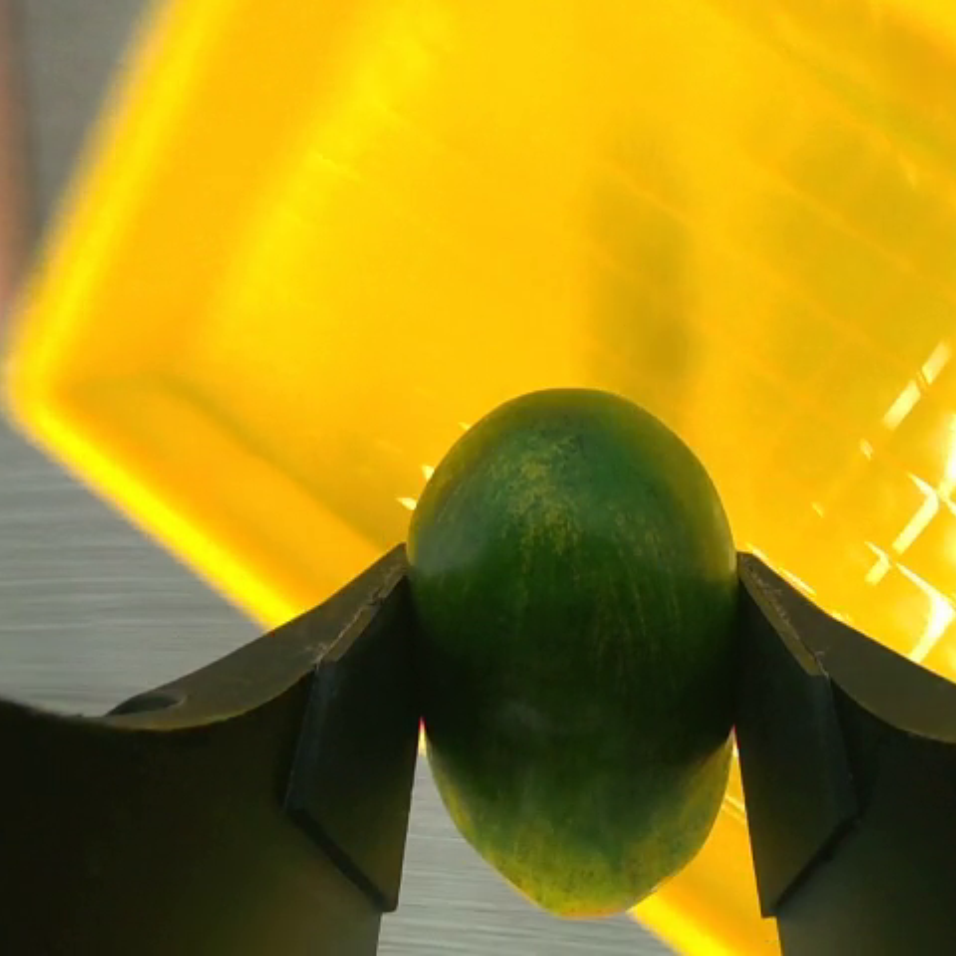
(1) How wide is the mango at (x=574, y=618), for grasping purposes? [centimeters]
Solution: 4.9 centimeters
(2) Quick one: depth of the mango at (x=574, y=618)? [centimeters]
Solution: 10.7 centimeters
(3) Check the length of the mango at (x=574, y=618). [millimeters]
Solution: 81 millimeters
